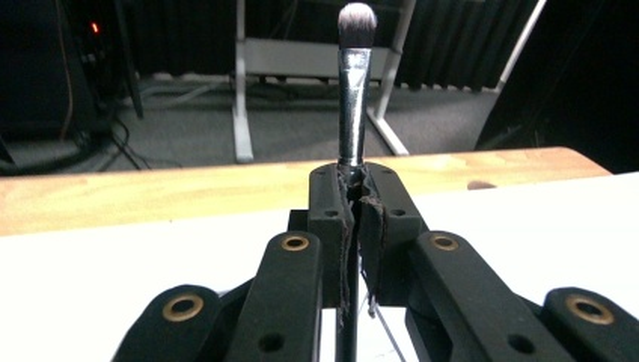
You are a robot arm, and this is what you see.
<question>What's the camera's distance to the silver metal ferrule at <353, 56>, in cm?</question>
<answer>Its depth is about 9.3 centimeters.</answer>
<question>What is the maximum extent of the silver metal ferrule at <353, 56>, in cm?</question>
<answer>About 3.9 centimeters.</answer>
